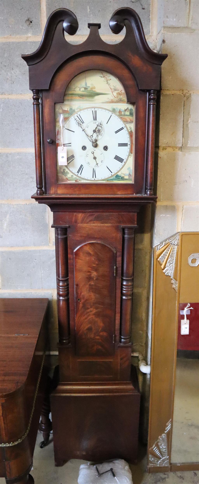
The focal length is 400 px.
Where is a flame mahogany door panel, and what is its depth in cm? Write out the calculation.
Pixel: (95, 298)
Endpoints: (94, 241), (95, 355)
Span in pixels = sqrt((95 - 94)^2 + (355 - 241)^2) = 114 px
Actual span: about 54.3 cm
Depth = focal length * actual span / span in pixels = 400 * 54.3 / 114 = 190.5 cm
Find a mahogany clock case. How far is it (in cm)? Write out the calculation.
Pixel: (93, 241)
Endpoints: (93, 24), (97, 458)
Span in pixels = sqrt((97 - 93)^2 + (458 - 24)^2) = 434 px
Actual span: about 201.9 cm
Depth = focal length * actual span / span in pixels = 400 * 201.9 / 434 = 186.1 cm
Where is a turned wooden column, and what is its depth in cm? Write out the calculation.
Pixel: (62, 283)
Endpoints: (61, 227), (64, 343)
Span in pixels = sqrt((64 - 61)^2 + (343 - 227)^2) = 116 px
Actual span: about 55.2 cm
Depth = focal length * actual span / span in pixels = 400 * 55.2 / 116 = 190.3 cm
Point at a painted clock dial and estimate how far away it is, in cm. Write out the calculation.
Pixel: (96, 130)
Endpoints: (92, 70), (98, 181)
Span in pixels = sqrt((98 - 92)^2 + (181 - 70)^2) = 111 px
Actual span: about 47.9 cm
Depth = focal length * actual span / span in pixels = 400 * 47.9 / 111 = 172.6 cm
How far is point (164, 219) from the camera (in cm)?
195.0
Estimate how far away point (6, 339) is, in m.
1.796
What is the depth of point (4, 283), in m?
2.206
